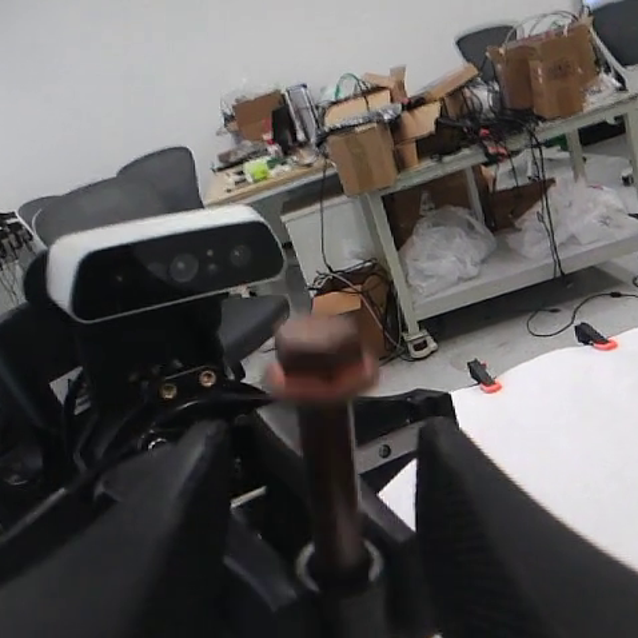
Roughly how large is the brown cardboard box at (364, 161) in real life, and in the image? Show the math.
Physical span ~ 19.9 cm
Endpoints: (355, 129), (373, 189)
Span in pixels = sqrt((373 - 355)**2 + (189 - 129)**2) = 63 px
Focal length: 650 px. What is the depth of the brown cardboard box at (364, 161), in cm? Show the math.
Depth = focal length * physical span / span in pixels = 650 * 19.9 / 63 = 205.3 cm
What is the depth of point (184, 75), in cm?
347.2
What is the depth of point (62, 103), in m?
3.468
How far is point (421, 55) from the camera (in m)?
3.526
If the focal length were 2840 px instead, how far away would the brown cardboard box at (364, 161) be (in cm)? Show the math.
Depth = focal length * physical span / span in pixels = 2840 * 19.9 / 63 = 897.1 cm
